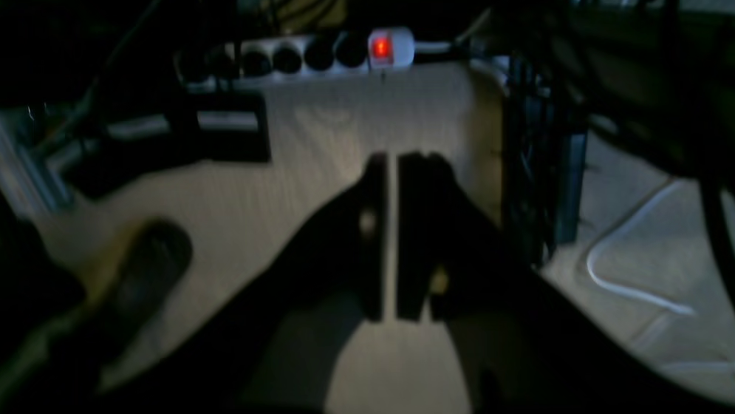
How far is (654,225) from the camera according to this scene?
679 millimetres

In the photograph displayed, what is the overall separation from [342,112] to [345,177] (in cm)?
11.0

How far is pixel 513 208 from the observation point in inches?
24.46

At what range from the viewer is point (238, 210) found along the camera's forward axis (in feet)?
2.404

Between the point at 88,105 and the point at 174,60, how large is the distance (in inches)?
7.81

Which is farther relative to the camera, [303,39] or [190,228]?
[190,228]

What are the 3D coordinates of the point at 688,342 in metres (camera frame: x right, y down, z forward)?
(0.688, 0.292, 0.799)

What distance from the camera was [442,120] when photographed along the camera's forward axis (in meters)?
0.611

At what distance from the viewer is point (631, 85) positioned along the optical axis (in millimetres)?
212

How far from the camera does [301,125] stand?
642 millimetres

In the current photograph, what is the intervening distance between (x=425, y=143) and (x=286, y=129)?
22.1cm

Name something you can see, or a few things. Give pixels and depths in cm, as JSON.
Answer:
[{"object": "power strip", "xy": [306, 54], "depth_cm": 49.2}]

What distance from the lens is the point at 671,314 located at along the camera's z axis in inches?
30.20

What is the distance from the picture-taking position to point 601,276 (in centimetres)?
73.6

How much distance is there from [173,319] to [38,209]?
1.077 feet

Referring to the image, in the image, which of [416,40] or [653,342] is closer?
[416,40]

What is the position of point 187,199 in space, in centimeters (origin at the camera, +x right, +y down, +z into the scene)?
(-31.3, -1.4, 73.3)

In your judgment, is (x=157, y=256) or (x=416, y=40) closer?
(x=416, y=40)
